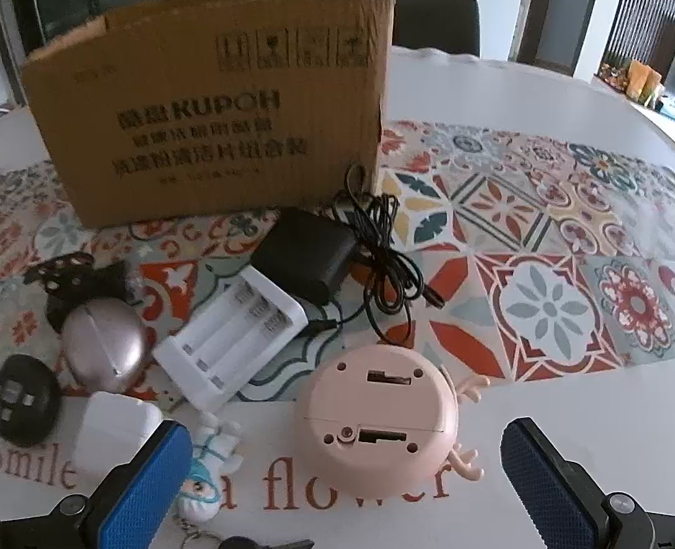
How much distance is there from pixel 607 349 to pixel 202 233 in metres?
0.29

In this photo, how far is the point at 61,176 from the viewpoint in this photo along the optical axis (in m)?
0.22

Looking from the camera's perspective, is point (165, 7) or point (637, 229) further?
point (637, 229)

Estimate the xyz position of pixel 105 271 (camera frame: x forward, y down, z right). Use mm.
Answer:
(205, -5, -143)

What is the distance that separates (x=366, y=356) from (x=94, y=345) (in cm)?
14.0

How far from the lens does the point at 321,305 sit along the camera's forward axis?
21.5cm

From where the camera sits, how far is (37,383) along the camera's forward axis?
0.16 metres

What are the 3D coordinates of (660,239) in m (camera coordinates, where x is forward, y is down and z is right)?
(0.282, -0.045, 0.321)

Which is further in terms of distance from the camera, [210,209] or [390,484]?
[210,209]

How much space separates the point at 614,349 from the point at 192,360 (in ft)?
0.85

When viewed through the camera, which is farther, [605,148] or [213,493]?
[605,148]

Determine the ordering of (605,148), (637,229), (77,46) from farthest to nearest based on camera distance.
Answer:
(605,148), (637,229), (77,46)

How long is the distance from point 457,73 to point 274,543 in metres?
0.59

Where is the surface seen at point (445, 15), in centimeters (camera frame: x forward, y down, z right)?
(65.0, -55.0, 21.9)

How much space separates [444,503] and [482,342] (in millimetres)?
94

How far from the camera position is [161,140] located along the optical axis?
0.21 metres

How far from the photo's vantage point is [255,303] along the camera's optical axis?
0.669 feet

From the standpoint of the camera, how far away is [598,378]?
190mm

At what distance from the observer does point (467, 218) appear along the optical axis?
27.6cm

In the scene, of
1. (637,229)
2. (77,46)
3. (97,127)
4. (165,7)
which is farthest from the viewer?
(637,229)

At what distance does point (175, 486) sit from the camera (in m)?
0.09

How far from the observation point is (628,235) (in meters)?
0.28

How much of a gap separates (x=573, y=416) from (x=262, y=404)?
0.563ft
